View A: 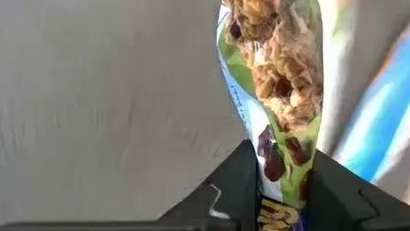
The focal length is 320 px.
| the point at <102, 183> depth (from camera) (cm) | 19.5 |
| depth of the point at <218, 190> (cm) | 7.2 |
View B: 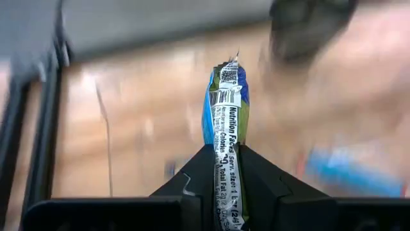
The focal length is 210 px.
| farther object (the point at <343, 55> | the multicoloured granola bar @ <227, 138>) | point at <343, 55> |
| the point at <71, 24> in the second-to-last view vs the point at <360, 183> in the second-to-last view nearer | point at <360, 183> in the second-to-last view |
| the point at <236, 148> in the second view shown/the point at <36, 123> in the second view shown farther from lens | point at <36, 123> in the second view shown |
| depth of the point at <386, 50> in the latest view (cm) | 40.0 |
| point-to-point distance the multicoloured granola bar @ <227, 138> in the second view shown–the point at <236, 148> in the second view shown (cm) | 0.6 |
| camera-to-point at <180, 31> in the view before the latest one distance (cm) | 18.1 |
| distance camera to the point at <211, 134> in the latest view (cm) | 9.9 |
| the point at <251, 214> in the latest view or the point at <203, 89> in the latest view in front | point at <251, 214> in the latest view |
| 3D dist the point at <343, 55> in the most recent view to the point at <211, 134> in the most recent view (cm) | 41.7 |
